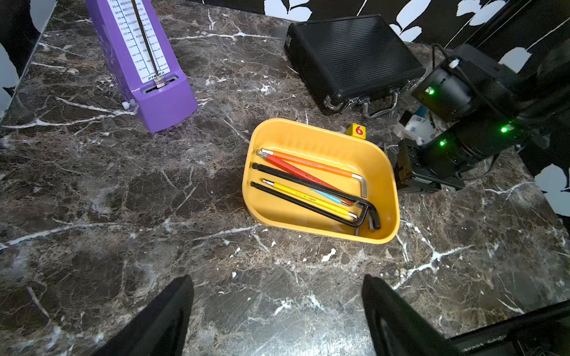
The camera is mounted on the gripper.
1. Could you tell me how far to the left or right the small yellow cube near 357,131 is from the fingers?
right 153 mm
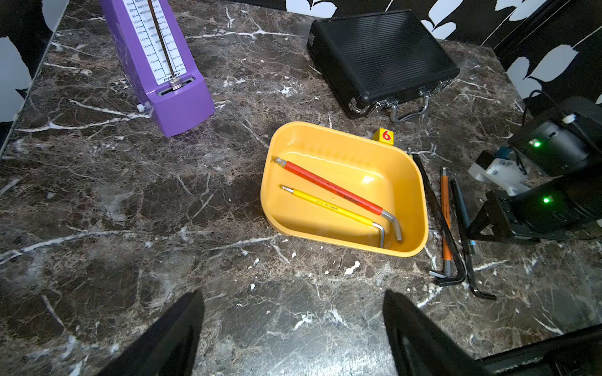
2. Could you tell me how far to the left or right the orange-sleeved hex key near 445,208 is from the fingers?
right 272 mm
